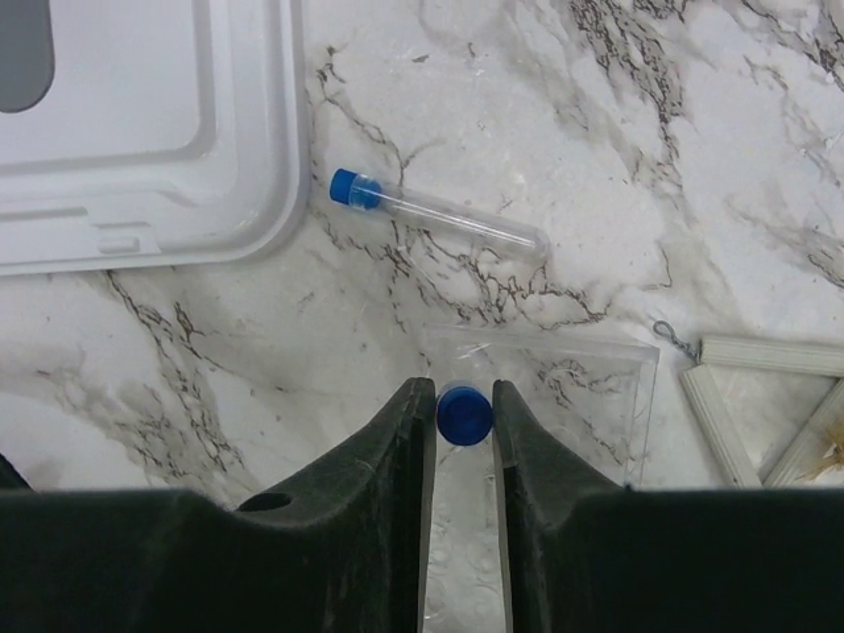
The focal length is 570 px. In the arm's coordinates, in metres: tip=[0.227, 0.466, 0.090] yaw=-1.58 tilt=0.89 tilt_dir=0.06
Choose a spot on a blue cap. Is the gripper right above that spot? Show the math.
Blue cap: pixel (462, 402)
Spot straight below the gripper: (463, 392)
Offset right in the picture ~ 0.000 m
Offset up in the picture ~ -0.001 m
Picture right, in the arm's axes = (cos(yaw), sin(yaw)) = (cos(-1.58), sin(-1.58)) = (-0.009, -1.000)
Picture up, in the arm's axes = (-sin(yaw), cos(yaw)) = (1.000, -0.009)
Move = offset right * picture right + offset up * picture up = 0.000 * (-0.009, -1.000) + (-0.001) * (1.000, -0.009) = (-0.001, 0.000) m
Target = tip + move = (0.227, 0.466) + (-0.001, 0.000) = (0.226, 0.466) m
Length of the move = sqrt((-0.001)**2 + 0.000**2) = 0.001 m
Lined up (within 0.02 m)? 0.001 < 0.02, so yes
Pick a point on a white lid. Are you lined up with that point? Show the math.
White lid: pixel (144, 172)
Spot straight below the gripper: (463, 392)
Offset right in the picture ~ -0.131 m
Offset up in the picture ~ 0.078 m
Picture right, in the arm's axes = (cos(yaw), sin(yaw)) = (cos(-1.58), sin(-1.58)) = (-0.009, -1.000)
Picture up, in the arm's axes = (-sin(yaw), cos(yaw)) = (1.000, -0.009)
Move = offset right * picture right + offset up * picture up = -0.131 * (-0.009, -1.000) + 0.078 * (1.000, -0.009) = (0.079, 0.130) m
Target = tip + move = (0.227, 0.466) + (0.079, 0.130) = (0.306, 0.596) m
Length of the move = sqrt(0.079**2 + 0.130**2) = 0.152 m
Lined up (within 0.02 m)? 0.152 >= 0.02, so no
